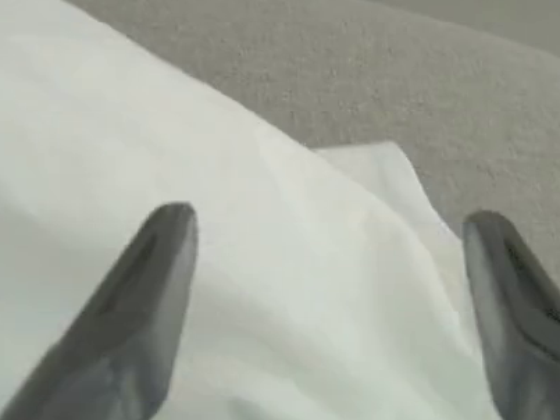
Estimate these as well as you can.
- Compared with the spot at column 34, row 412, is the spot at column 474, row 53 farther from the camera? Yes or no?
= yes
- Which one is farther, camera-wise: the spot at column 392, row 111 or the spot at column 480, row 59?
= spot at column 480, row 59
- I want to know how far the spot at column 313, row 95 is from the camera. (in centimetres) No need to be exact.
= 25
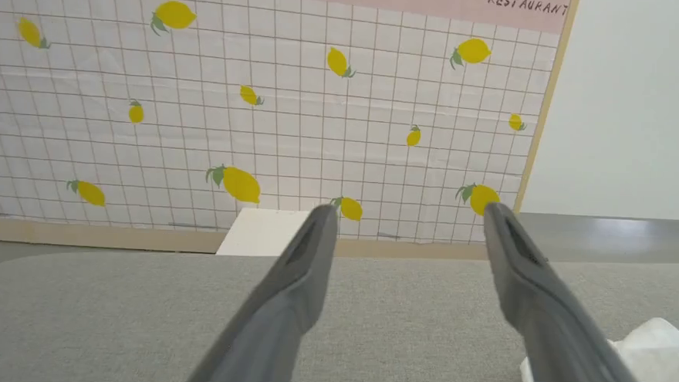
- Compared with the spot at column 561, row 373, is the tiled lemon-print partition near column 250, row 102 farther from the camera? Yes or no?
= yes
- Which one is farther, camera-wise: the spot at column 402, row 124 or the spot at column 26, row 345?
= spot at column 402, row 124
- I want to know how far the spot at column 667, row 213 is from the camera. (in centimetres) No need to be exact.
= 109
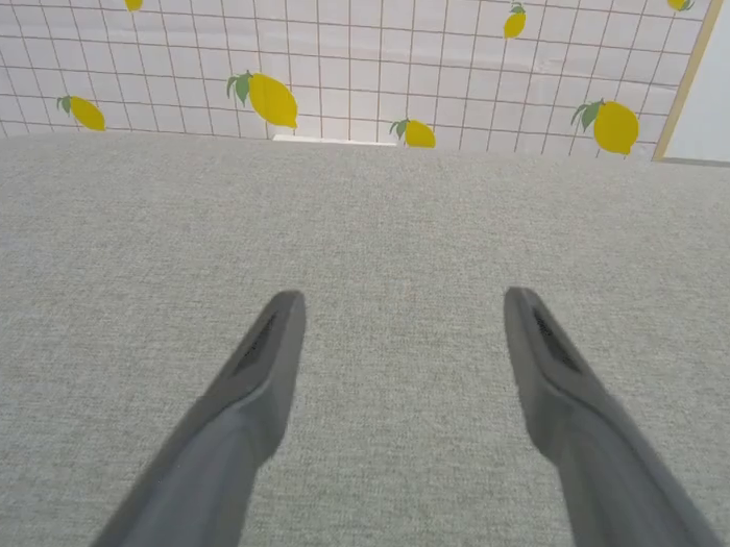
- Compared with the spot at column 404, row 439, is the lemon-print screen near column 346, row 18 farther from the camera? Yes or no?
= yes
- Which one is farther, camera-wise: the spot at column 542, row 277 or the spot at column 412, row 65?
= spot at column 412, row 65
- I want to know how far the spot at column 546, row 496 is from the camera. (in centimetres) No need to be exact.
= 16
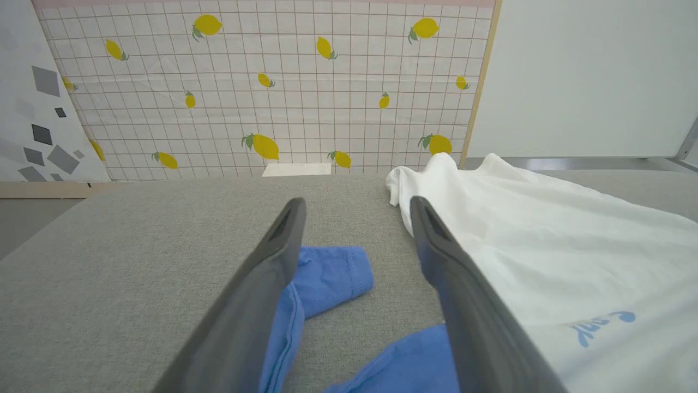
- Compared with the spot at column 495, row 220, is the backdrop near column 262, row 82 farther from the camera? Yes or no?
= yes
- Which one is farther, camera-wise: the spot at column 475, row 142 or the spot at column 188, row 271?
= spot at column 475, row 142
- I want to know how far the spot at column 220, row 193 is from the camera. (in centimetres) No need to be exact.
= 35
